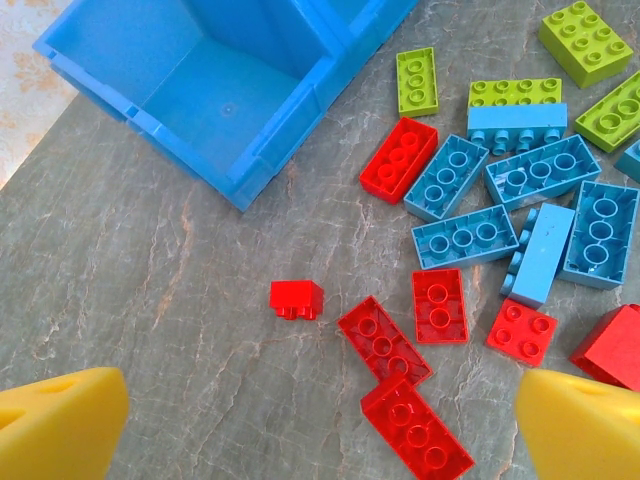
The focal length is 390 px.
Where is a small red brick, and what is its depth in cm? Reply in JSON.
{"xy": [297, 298], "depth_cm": 27.9}
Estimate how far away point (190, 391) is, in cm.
31.3
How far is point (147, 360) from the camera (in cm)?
33.5
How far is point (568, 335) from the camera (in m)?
0.248
